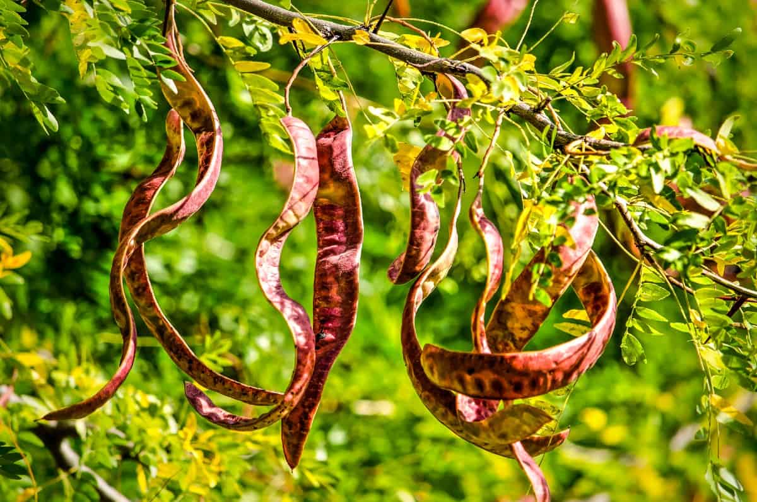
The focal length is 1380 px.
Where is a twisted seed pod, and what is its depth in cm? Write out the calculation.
Pixel: (330, 274)
Opposite edges: (294, 465), (348, 122)
Apparent size = sqrt((348 - 294)^2 + (465 - 122)^2) = 347 px
Actual size: about 21.2 cm
Distance = focal length * actual size / apparent size = 1380 * 21.2 / 347 = 84.3 cm
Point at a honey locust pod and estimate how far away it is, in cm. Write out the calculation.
Pixel: (272, 280)
Opposite edges: (253, 429), (320, 47)
Apparent size = sqrt((320 - 253)^2 + (429 - 47)^2) = 388 px
Actual size: about 23.0 cm
Distance = focal length * actual size / apparent size = 1380 * 23.0 / 388 = 81.8 cm
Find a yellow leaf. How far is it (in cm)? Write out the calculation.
Pixel: (405, 161)
Opposite edges: (404, 189), (407, 143)
Apparent size = sqrt((407 - 404)^2 + (189 - 143)^2) = 46 px
Actual size: about 3.2 cm
Distance = focal length * actual size / apparent size = 1380 * 3.2 / 46 = 96.0 cm
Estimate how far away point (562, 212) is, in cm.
78.1
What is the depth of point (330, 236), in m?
0.85
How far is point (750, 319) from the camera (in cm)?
92.8
